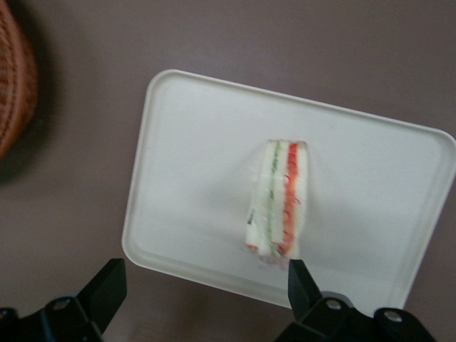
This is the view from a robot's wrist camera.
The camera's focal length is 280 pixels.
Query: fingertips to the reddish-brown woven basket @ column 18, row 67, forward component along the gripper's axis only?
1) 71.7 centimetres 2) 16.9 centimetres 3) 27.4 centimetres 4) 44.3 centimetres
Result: 2
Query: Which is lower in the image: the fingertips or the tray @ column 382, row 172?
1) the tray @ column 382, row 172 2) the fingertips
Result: 2
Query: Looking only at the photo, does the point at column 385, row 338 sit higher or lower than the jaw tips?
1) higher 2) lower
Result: 2
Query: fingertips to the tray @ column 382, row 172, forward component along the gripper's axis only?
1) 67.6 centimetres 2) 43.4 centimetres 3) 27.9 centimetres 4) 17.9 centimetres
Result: 4
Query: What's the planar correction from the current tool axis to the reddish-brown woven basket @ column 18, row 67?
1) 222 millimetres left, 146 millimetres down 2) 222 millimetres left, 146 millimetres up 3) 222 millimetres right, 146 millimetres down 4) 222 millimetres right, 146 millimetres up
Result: 2
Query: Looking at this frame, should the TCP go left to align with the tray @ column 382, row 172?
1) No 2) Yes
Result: 1
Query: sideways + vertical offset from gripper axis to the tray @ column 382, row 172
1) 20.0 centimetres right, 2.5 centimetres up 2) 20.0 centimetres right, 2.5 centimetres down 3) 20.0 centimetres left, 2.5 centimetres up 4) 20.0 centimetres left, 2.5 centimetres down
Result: 1
